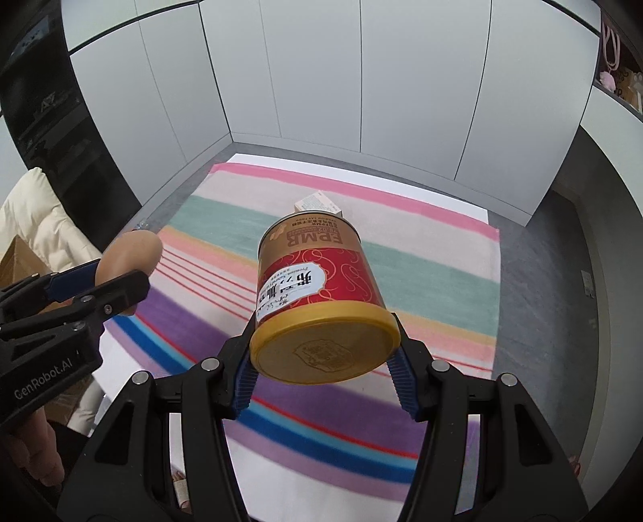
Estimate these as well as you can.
> depth of the point at x=135, y=330
[a] 28 centimetres [b] 13 centimetres [c] 6 centimetres [d] 58 centimetres
a
> Out of the point at x=151, y=92 and the point at x=360, y=363, which one is the farther away?
[a] the point at x=360, y=363 [b] the point at x=151, y=92
b
> Give me the range from the camera to the point at x=178, y=249.
[a] 20 centimetres [b] 36 centimetres [c] 11 centimetres
b
> Estimate the camera's range to the point at x=289, y=310.
[a] 8 centimetres [b] 3 centimetres [c] 2 centimetres
a
